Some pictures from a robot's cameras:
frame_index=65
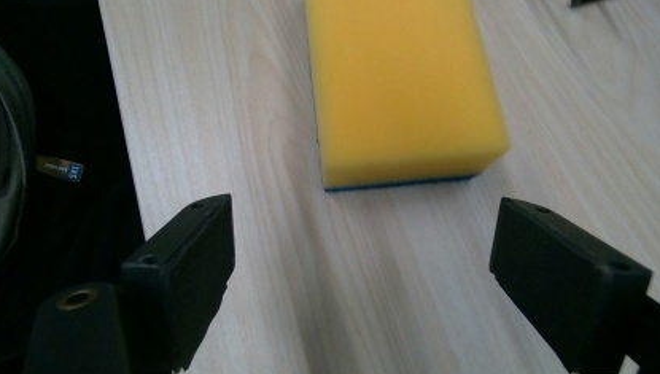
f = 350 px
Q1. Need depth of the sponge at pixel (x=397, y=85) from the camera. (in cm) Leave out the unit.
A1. 13.0

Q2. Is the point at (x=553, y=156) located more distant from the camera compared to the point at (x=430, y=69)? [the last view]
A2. Yes

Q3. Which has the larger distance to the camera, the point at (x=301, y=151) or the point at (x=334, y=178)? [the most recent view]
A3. point at (x=301, y=151)

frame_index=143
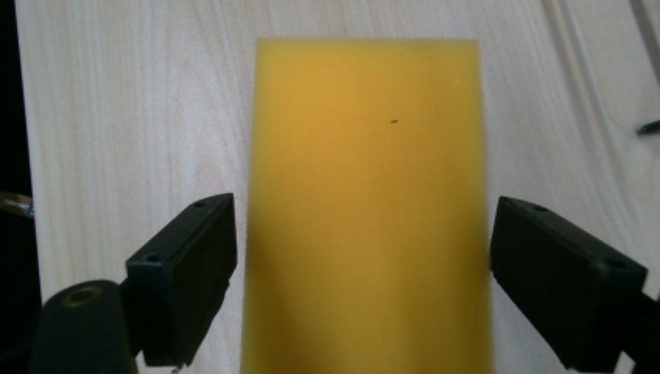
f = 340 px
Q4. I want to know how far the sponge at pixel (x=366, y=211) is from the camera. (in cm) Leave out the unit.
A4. 7.7

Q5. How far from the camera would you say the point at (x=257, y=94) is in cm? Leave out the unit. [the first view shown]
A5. 16.7

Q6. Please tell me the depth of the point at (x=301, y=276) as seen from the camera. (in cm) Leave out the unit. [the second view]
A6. 7.6

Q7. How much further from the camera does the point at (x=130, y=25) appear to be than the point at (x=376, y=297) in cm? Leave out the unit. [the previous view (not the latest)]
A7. 3.5

